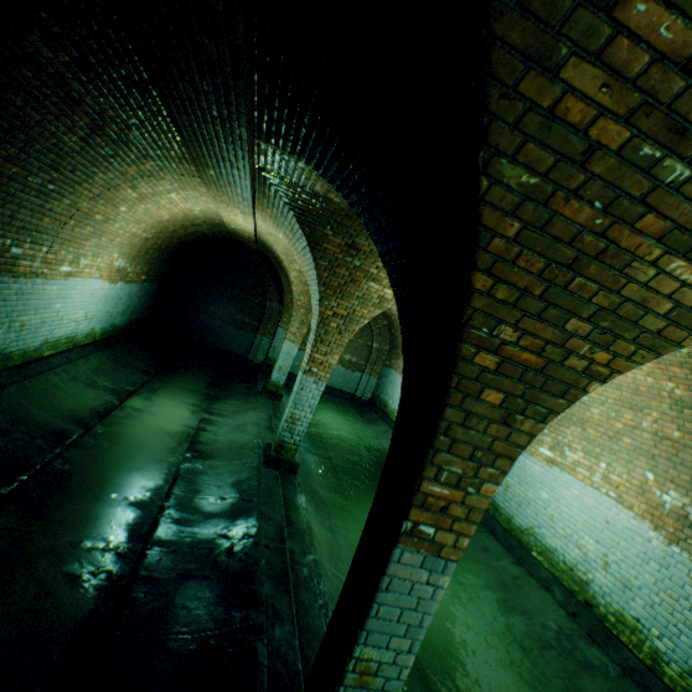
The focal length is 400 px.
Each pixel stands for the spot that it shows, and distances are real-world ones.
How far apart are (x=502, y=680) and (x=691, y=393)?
4.37m

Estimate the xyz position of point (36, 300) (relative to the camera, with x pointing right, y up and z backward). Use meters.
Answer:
(-5.16, 0.76, -6.63)

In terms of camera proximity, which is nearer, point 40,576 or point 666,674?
point 40,576

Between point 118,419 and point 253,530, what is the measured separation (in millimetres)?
4367

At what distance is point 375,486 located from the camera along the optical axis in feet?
32.0

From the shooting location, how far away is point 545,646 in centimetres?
574

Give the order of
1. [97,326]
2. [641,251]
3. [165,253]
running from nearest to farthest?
[641,251]
[97,326]
[165,253]

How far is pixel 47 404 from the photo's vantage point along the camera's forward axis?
6.95m

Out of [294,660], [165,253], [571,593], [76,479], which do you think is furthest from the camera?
[165,253]

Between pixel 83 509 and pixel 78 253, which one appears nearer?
pixel 83 509

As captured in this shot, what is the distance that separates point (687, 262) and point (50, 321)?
9012mm

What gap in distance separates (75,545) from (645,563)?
291 inches

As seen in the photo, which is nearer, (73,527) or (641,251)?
(641,251)

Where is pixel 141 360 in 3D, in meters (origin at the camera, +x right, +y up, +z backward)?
(-6.12, -0.41, -11.98)

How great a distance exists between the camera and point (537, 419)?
2.36 m

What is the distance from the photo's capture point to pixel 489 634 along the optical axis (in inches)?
230

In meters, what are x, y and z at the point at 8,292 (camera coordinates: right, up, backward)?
(-4.91, 0.79, -5.78)

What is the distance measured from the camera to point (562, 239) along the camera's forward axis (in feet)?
5.70

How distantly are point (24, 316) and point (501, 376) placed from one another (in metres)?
7.47

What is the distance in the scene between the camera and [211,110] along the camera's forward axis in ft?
11.4

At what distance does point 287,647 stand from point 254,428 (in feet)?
18.8

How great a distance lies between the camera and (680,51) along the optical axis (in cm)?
117

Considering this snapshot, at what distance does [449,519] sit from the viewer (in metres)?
2.45
